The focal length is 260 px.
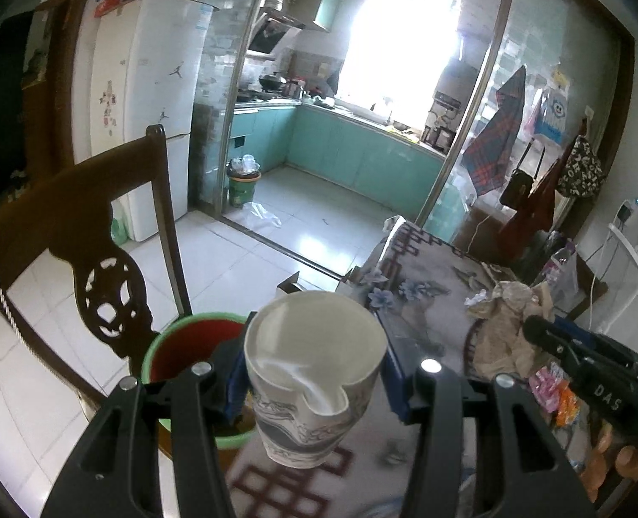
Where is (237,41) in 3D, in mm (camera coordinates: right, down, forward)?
(-473, -1251, 1049)

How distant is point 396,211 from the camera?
2.703 meters

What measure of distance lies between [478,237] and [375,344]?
1.296 m

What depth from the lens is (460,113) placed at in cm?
221.6

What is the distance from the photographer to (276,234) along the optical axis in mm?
1833

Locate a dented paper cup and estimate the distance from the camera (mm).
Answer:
(314,379), 78 mm

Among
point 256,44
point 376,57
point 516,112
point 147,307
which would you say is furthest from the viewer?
point 376,57

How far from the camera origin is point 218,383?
7.1 centimetres

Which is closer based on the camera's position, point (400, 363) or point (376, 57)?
point (400, 363)

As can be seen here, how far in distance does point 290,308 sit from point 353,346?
0.089 ft

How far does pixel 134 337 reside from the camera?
0.427 metres

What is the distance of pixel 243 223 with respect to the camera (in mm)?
1805

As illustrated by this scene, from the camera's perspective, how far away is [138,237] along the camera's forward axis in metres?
1.354

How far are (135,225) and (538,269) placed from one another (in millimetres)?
2259

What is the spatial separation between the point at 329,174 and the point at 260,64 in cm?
151.3

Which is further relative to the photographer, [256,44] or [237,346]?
[256,44]

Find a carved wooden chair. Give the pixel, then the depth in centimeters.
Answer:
[94,256], 31.0 centimeters

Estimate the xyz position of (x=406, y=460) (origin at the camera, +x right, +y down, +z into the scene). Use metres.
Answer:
(0.116, 0.270, 0.255)

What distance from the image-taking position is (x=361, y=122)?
2355mm
